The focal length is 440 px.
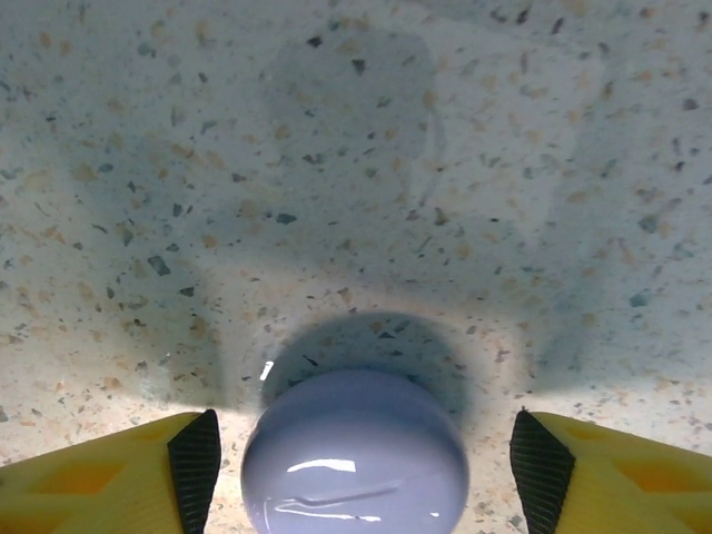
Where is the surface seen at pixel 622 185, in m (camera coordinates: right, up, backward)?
(0.052, 0.017, -0.085)

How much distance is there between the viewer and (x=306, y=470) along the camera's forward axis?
8.2 centimetres

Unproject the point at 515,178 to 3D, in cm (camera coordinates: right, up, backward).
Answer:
(3.1, 1.8, -8.4)

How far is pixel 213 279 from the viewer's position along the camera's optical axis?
0.297ft

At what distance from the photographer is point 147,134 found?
80 mm

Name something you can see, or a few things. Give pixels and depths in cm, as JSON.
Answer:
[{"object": "closed lilac charging case", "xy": [353, 451], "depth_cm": 8.1}]

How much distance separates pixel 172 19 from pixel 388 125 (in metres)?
0.04

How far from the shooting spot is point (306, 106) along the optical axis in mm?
79

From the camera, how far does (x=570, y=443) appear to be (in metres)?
0.07

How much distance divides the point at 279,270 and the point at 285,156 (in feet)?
0.08

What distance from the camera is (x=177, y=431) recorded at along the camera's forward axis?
7.9cm

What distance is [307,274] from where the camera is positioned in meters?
0.09

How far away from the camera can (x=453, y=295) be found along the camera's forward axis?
93 mm

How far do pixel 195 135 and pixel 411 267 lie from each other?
49 millimetres

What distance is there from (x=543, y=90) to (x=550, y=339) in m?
0.05
